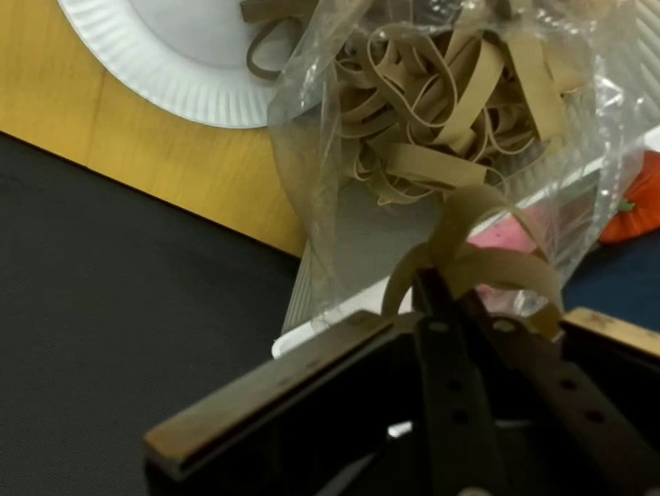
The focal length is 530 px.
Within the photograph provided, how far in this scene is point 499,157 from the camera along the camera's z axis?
0.829ft

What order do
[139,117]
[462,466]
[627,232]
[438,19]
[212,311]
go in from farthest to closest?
[212,311], [139,117], [627,232], [438,19], [462,466]

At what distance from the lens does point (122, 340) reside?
47.2 centimetres

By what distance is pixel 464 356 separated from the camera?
107mm

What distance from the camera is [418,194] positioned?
0.268m

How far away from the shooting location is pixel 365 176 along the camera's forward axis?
273 mm

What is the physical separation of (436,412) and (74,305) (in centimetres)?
45.8

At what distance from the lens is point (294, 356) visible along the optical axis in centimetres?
11.4

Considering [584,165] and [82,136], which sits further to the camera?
[82,136]

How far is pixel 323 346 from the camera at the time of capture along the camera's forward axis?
0.385ft

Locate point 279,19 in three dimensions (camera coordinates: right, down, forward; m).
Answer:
(-0.035, -0.161, 0.373)

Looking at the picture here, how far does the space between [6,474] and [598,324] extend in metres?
0.435

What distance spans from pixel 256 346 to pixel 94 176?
0.738 ft

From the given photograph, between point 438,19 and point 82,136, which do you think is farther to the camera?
point 82,136

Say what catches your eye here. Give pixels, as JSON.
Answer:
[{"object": "held bands", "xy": [504, 268]}]

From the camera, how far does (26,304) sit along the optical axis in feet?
1.519

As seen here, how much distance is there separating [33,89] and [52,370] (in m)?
0.234

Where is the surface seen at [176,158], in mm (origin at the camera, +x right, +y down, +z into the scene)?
(-137, -80, 478)
